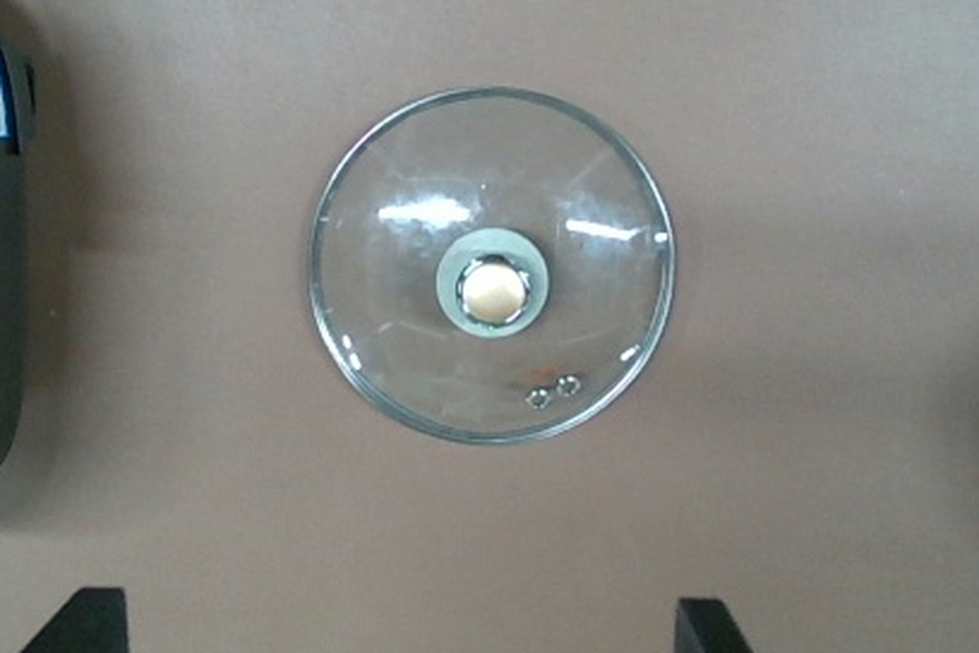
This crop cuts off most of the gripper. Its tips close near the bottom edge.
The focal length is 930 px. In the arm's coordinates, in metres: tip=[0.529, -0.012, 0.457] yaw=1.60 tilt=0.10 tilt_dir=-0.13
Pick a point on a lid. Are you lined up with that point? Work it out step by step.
Lid: at (493, 231)
Going straight down, the gripper lands at: (454, 271)
Gap right in the picture ~ 0.025 m
Gap up in the picture ~ 0.022 m
Picture right, in the arm's axes = (cos(yaw), sin(yaw)) = (cos(1.60), sin(1.60)) = (-0.029, 1.000)
Picture up, in the arm's axes = (-sin(yaw), cos(yaw)) = (-1.000, -0.029)
Move = gap right * picture right + gap up * picture up = 0.025 * (-0.029, 1.000) + 0.022 * (-1.000, -0.029) = (-0.023, 0.024) m
New position = tip + move = (0.529, -0.012) + (-0.023, 0.024) = (0.506, 0.012) m
Length of the move = sqrt((-0.023)**2 + 0.024**2) = 0.033 m
Lined up (within 0.02 m)? 0.033 >= 0.02, so no
